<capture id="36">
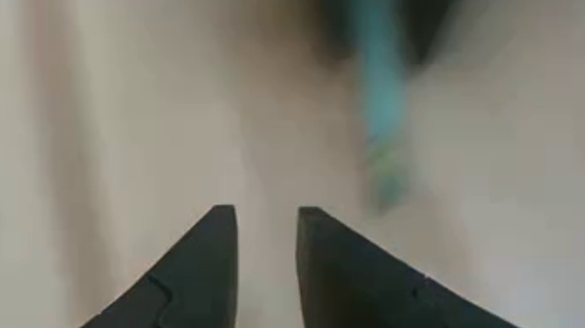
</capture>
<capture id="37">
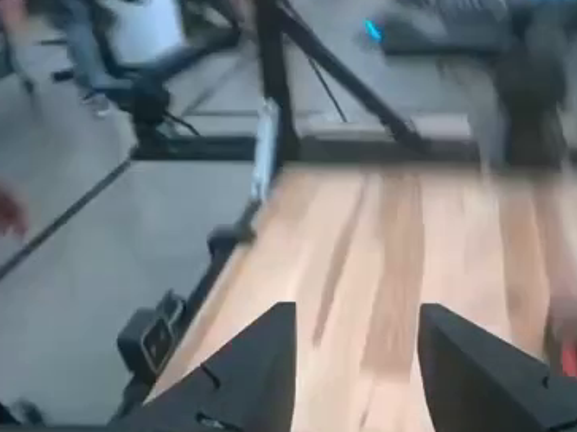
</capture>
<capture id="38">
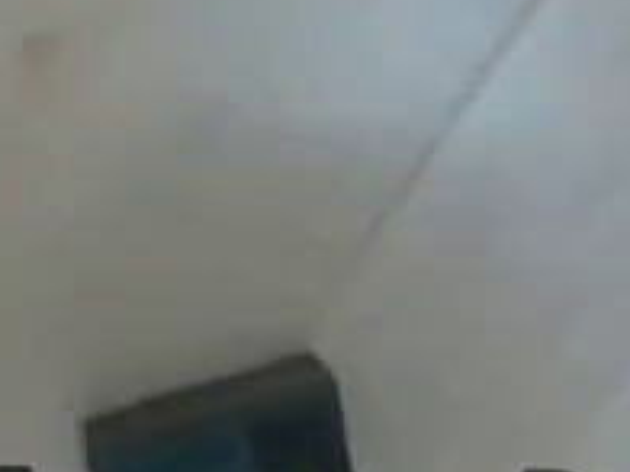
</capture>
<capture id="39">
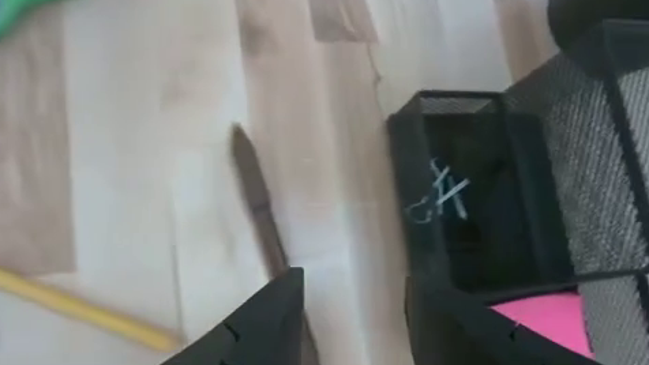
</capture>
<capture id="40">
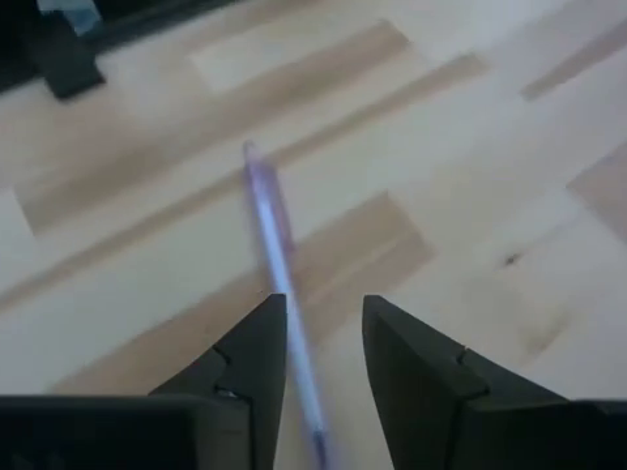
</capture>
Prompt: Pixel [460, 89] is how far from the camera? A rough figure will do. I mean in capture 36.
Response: approx. 18 centimetres

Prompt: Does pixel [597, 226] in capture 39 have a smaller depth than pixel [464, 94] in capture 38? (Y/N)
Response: N

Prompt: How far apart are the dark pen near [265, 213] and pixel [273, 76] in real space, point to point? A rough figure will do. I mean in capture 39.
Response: approx. 8 centimetres

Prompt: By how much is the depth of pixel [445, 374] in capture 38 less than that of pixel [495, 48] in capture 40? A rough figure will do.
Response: 10 centimetres

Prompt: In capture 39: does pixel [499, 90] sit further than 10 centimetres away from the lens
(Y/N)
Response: Y

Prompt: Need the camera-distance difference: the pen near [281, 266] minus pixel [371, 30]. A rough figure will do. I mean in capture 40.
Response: approx. -7 centimetres

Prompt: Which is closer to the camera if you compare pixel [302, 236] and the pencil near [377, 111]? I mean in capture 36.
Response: pixel [302, 236]

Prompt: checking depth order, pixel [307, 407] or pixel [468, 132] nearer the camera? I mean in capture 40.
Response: pixel [307, 407]

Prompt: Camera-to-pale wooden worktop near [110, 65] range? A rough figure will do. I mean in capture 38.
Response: approx. 13 centimetres

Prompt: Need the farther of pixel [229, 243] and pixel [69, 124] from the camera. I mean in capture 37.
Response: pixel [69, 124]

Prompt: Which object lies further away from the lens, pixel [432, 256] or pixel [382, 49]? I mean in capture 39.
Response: pixel [382, 49]

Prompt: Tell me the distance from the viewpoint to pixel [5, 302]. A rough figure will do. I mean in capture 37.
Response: approx. 178 centimetres

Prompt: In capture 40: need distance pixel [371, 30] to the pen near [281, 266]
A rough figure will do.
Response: approx. 16 centimetres

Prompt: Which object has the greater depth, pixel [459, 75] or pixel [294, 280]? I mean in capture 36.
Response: pixel [459, 75]

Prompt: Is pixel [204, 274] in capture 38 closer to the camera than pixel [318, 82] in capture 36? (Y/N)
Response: Y

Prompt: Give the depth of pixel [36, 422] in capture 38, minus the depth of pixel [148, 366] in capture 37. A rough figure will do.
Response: -34 centimetres

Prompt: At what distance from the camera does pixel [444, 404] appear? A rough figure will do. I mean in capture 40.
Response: approx. 6 centimetres

